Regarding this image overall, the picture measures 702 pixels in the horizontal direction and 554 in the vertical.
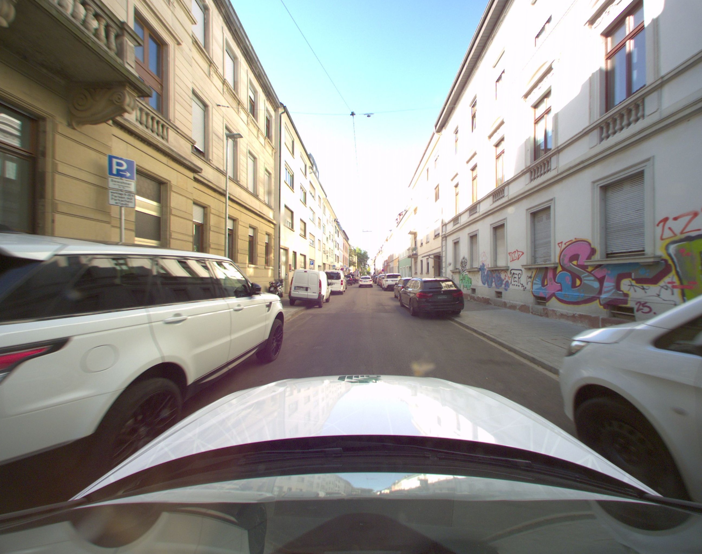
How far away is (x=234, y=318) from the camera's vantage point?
3.26m

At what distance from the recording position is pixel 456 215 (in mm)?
16896

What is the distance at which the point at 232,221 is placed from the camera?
40.7 feet

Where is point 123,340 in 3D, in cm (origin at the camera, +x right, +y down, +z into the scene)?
(-160, 44, 181)

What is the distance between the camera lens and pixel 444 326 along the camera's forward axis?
8016 millimetres

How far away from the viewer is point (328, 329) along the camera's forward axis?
7.42 m

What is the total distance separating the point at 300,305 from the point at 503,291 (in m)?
9.15

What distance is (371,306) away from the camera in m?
12.5

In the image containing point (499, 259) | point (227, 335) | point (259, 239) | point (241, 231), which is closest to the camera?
point (227, 335)

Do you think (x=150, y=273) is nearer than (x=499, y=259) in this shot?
Yes

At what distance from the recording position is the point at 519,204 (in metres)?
10.0

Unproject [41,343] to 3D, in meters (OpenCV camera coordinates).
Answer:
(-1.70, 0.36, 1.42)

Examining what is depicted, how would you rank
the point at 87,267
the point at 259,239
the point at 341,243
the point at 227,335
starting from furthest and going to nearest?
the point at 341,243, the point at 259,239, the point at 227,335, the point at 87,267

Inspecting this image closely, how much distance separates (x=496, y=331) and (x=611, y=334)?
5344 mm

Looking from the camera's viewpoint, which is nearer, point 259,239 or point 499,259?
point 499,259

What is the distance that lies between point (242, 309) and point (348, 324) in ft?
16.3

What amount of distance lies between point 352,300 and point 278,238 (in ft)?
21.1

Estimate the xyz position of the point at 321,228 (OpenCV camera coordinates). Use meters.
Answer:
(-4.65, -6.36, 35.67)

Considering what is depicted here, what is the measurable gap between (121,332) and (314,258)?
2567cm

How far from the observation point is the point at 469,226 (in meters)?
14.9

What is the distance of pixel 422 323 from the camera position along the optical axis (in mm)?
8444

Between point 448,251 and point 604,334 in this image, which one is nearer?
point 604,334

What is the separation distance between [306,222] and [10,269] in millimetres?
24820
